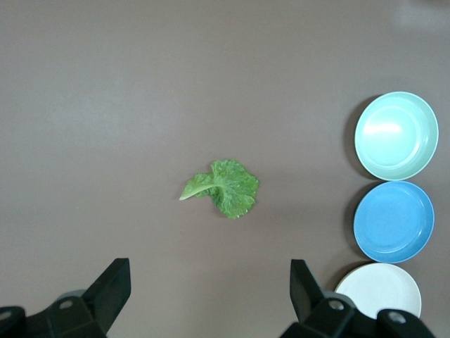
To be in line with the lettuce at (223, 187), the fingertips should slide 2 mm right.
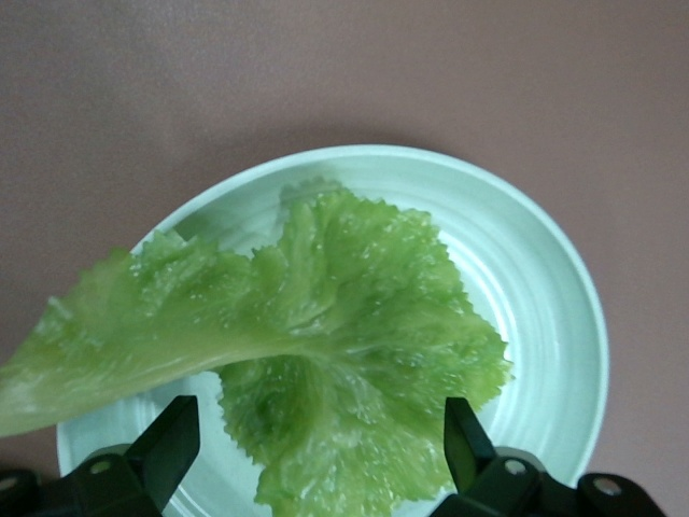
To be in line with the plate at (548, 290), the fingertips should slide 88 mm right.
